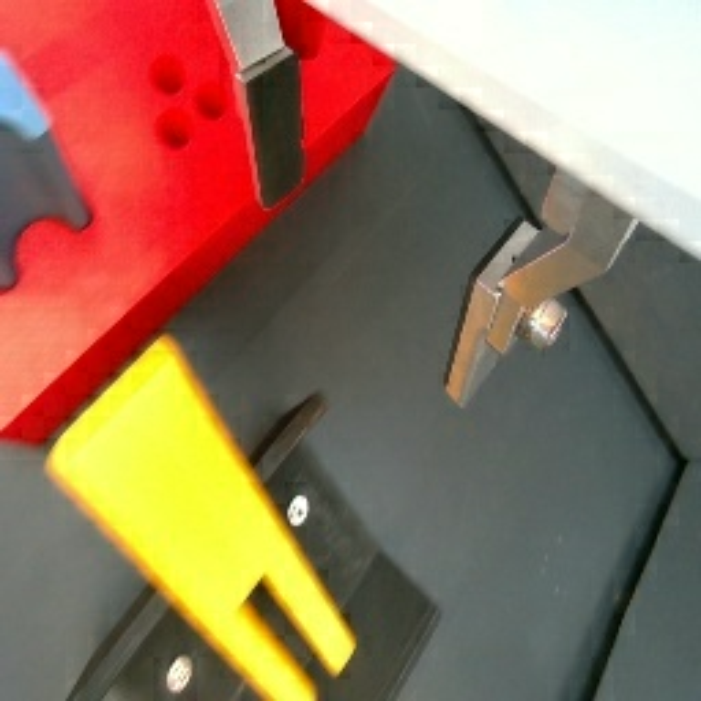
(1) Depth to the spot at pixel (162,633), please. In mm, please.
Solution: roughly 195 mm
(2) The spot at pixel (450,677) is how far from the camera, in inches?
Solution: roughly 9.6 in
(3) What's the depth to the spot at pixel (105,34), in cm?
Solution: roughly 18.6 cm
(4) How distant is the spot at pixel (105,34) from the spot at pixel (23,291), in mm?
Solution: roughly 93 mm
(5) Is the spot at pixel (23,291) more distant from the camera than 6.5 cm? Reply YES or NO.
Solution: YES
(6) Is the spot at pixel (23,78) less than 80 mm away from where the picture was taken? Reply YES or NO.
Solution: NO
